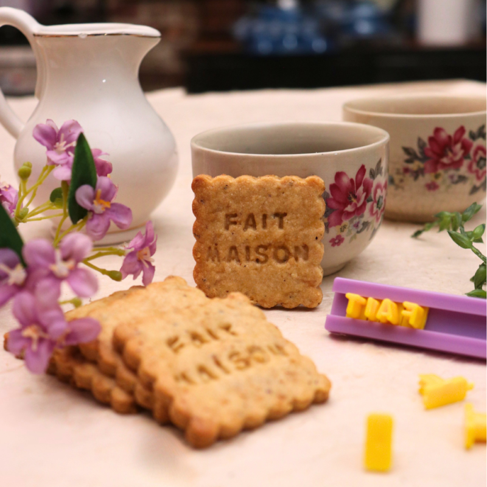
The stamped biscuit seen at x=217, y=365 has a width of 6.2 centimeters.
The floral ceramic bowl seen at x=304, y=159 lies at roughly 45.8 centimeters from the camera.
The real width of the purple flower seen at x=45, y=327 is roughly 3.5 centimeters.
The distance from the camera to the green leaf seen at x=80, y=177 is 41.1 centimeters.
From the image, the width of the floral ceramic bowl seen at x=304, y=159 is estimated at 10.1 centimeters.
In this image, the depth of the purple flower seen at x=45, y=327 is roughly 36.8 centimeters.
